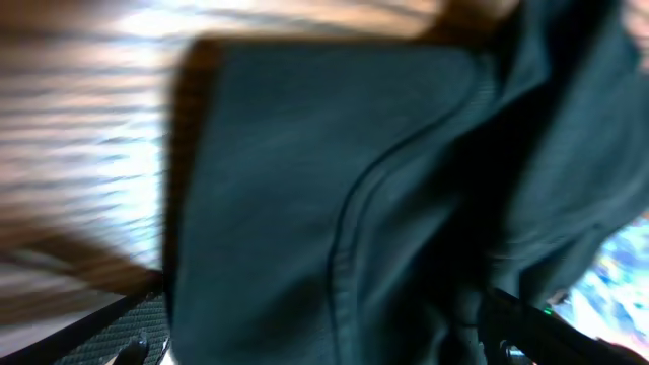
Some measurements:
- Compute the x-y correction (tool frame, no approach) needed to point the gripper at the black fabric at (422,173). No need to be exact. Reply in plain English.
- Shift 4 cm right and 2 cm up.
- Quick check: fingertips to the black fabric at (422,173), along the approach axis, how far? No need to be exact. Reply in plain English.
- It's 4 cm.
